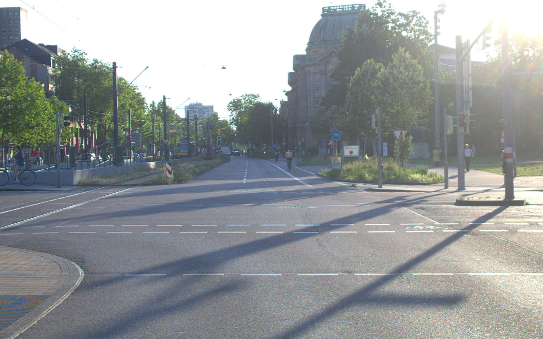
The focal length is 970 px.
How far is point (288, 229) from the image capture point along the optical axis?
62.6 ft

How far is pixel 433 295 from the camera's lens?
10.5 metres

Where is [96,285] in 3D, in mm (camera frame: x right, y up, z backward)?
(-1995, -1363, -11166)

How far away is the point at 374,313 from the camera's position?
9151 millimetres

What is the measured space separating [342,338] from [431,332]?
0.85 meters

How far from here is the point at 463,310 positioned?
30.8 feet

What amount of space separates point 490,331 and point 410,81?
156ft

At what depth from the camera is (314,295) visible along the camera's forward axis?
10341mm

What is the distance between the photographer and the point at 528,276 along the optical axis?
12.0 metres

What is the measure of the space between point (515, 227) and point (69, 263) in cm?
979

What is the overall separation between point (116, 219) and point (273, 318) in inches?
522

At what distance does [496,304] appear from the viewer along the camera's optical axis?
9840mm

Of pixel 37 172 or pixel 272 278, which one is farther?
pixel 37 172

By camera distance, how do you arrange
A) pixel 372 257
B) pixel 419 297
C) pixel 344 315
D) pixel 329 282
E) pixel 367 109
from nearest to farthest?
pixel 344 315, pixel 419 297, pixel 329 282, pixel 372 257, pixel 367 109

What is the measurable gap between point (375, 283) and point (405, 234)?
22.2ft

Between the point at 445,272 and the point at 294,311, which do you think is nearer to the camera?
the point at 294,311

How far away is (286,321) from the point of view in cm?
868

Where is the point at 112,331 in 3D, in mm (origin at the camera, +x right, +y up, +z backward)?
(-1336, -1401, -8241)

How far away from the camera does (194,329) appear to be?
27.3 feet

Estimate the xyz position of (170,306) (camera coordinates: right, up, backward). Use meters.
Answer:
(-0.98, -1.38, -9.56)

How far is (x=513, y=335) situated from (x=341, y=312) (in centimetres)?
175

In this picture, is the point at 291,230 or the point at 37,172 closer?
the point at 291,230

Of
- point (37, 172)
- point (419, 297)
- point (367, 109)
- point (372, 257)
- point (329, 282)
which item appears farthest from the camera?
point (367, 109)
